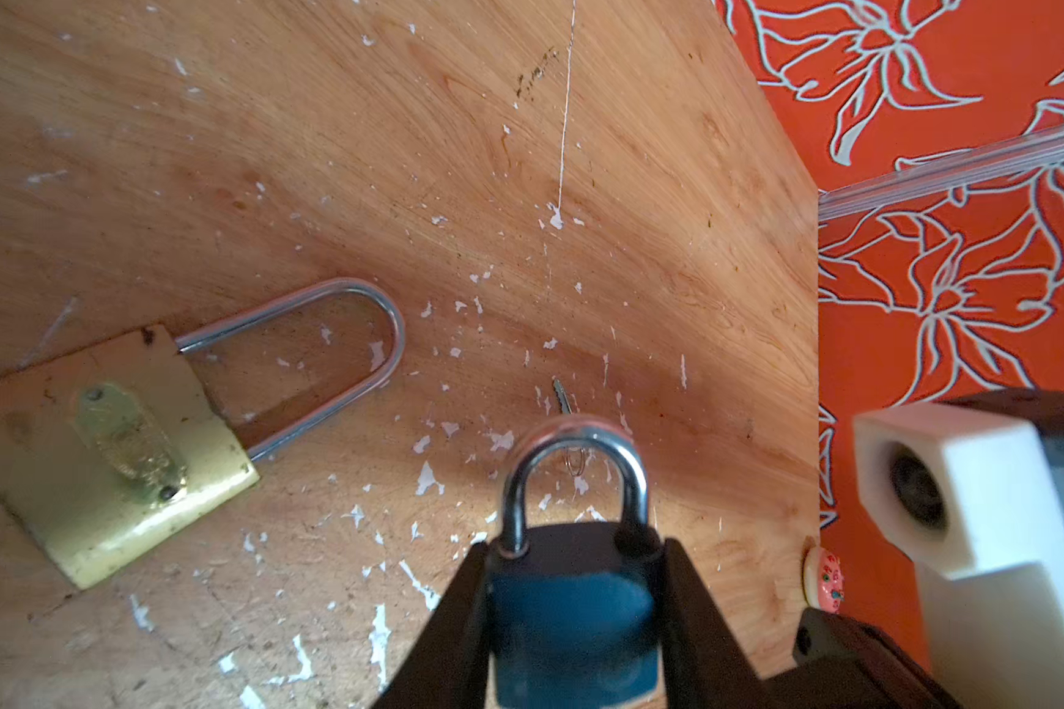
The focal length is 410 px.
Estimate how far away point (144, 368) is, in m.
0.122
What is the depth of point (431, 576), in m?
0.191
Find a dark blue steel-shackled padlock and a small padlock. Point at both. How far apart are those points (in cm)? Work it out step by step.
Dark blue steel-shackled padlock: at (571, 593), depth: about 7.9 cm
Small padlock: at (106, 453), depth: about 11.5 cm
Offset across the image: about 13.1 cm
Depth offset = 11.5 - 7.9 = 3.6 cm
Straight-line distance = sqrt(offset across the image^2 + depth offset^2) = sqrt(13.1^2 + 3.6^2) = 13.6 cm
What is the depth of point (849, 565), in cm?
59.6
